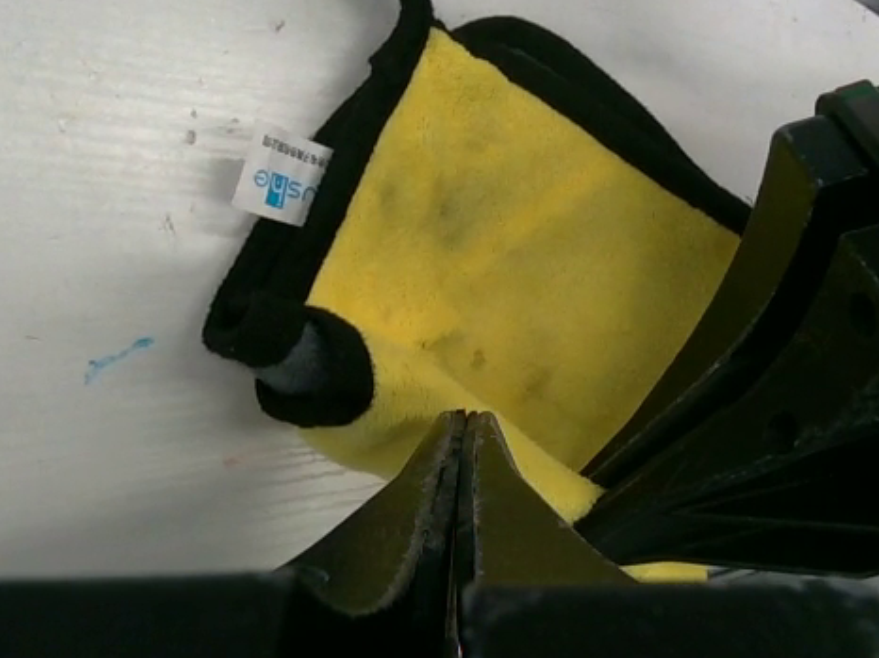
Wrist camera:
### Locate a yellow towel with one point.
x=517, y=279

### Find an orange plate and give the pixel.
no orange plate visible

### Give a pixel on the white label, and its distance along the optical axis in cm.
x=281, y=170, 17.7 centimetres

